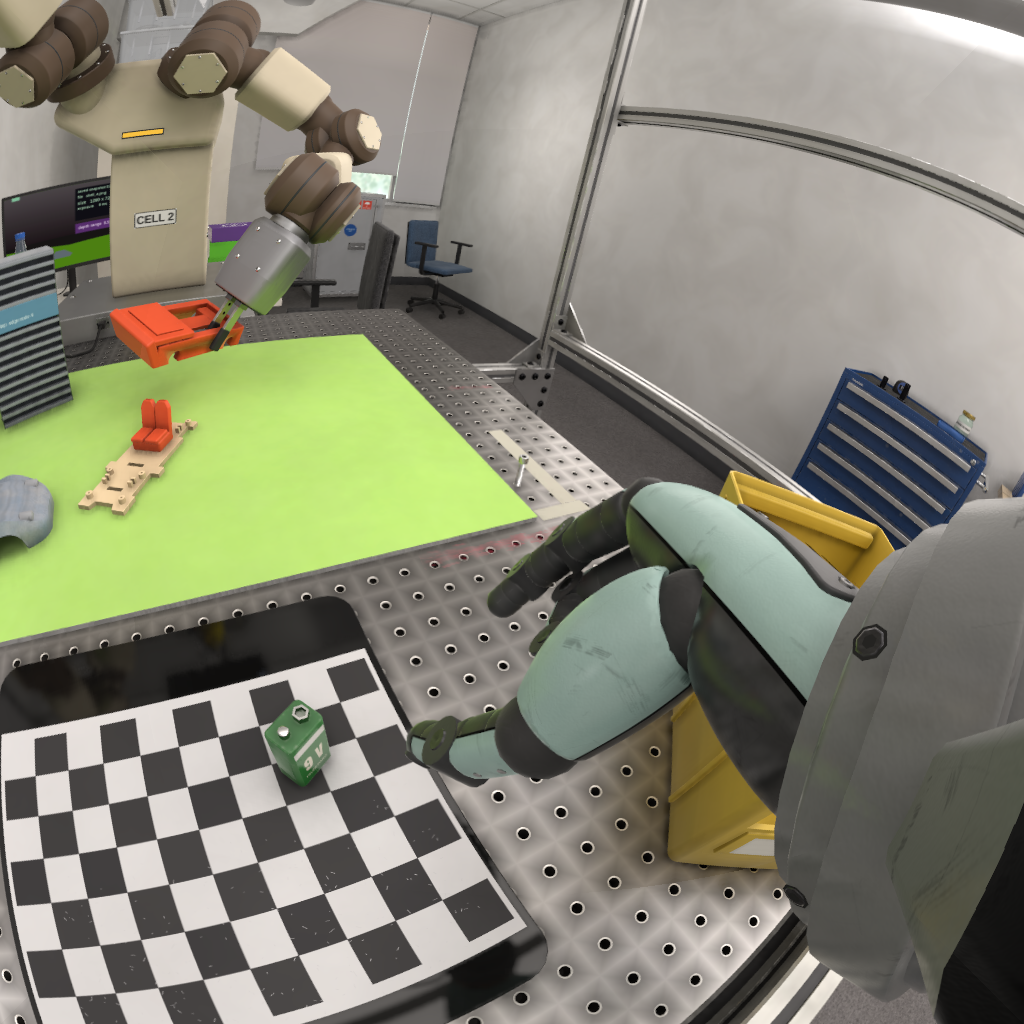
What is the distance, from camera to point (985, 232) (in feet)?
3.65

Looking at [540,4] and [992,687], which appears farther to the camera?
[540,4]

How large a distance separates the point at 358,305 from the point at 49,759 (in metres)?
2.22

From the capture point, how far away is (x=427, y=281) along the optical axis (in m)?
5.19

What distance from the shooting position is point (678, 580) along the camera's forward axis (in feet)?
0.25

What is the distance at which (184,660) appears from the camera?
9.60 inches

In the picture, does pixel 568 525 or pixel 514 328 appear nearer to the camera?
pixel 568 525

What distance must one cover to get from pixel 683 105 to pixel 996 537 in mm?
3422

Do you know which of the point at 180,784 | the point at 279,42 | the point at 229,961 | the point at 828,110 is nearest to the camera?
the point at 229,961

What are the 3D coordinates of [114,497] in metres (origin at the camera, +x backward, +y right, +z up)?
(-0.326, -0.346, 0.013)

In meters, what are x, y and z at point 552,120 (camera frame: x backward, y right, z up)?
(-3.037, 0.326, 3.151)

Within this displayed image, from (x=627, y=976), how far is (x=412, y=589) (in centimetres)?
28.5

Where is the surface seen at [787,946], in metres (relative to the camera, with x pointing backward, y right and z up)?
(-0.183, 0.172, -0.272)

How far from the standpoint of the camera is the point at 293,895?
0.528ft

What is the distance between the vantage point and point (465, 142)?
159.41 inches

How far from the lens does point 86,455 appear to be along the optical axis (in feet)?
1.20

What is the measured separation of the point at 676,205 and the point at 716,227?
338mm

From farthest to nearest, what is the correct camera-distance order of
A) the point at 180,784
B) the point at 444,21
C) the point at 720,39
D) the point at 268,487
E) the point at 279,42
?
the point at 444,21
the point at 279,42
the point at 720,39
the point at 268,487
the point at 180,784

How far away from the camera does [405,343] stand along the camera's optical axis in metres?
0.76

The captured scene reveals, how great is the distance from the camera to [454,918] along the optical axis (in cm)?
17.1

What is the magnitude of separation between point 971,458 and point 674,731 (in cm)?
179.4

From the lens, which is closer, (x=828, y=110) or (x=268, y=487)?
(x=268, y=487)

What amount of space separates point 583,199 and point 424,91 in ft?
15.89
